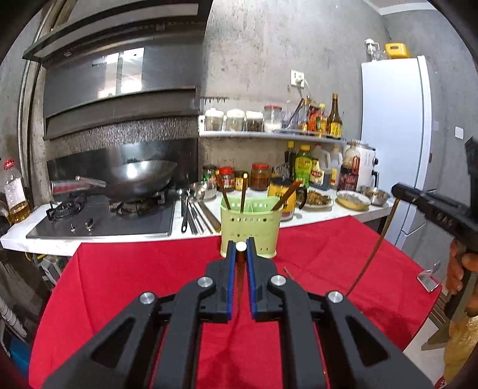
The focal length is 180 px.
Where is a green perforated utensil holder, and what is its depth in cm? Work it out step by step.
Position in the image: (259, 223)
Endpoints: (221, 227), (279, 227)
Size in pixels = 279 − 221 = 58 px
True size ≈ 13.3 cm
Depth = focal length × true size ÷ size in pixels = 180 × 13.3 ÷ 58 = 41.3 cm
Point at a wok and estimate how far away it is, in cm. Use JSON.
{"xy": [151, 180], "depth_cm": 53.8}
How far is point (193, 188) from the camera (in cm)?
76.8
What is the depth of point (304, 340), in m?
0.046
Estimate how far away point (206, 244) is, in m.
0.489
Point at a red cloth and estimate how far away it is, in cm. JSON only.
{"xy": [324, 255], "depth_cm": 44.4}
